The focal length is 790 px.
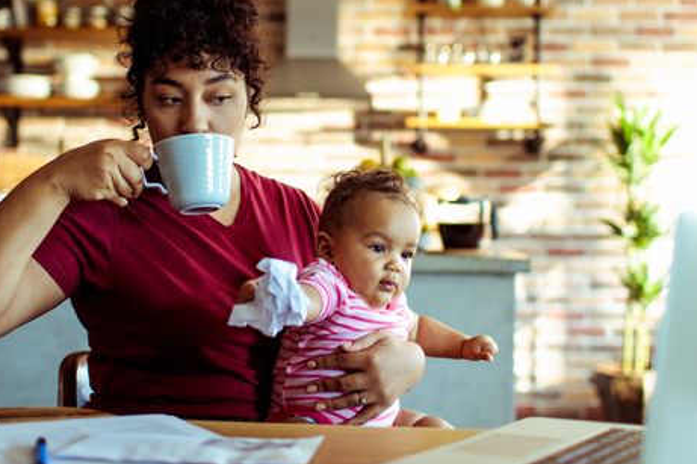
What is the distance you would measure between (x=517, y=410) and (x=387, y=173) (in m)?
3.25

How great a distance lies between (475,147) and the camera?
464cm

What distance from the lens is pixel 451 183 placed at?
15.2 feet

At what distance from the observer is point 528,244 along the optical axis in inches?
182

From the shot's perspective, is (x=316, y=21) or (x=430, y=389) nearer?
(x=430, y=389)

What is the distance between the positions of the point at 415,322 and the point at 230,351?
1.28 ft

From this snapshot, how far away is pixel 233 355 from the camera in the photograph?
1.34 metres

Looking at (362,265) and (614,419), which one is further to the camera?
(614,419)

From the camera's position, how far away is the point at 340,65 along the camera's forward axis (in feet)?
14.7

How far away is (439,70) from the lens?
4.37 m

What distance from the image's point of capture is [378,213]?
1.45 m

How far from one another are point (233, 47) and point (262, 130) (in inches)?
125

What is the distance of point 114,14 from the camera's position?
181 inches

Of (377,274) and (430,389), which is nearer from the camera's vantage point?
(377,274)

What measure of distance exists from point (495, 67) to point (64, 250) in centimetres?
347

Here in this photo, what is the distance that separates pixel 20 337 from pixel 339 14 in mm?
2737

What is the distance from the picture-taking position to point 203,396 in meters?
1.30

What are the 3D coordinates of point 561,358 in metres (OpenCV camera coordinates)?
(1.22, 0.72, 4.60)

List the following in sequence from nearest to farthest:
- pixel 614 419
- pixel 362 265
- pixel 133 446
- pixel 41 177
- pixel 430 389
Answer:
pixel 133 446 → pixel 41 177 → pixel 362 265 → pixel 430 389 → pixel 614 419

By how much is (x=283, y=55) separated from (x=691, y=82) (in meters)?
2.36

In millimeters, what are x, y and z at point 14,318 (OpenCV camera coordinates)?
(-527, 136, 1239)

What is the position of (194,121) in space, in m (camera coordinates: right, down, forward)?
(-0.25, -0.18, 1.29)

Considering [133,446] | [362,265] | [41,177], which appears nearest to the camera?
[133,446]
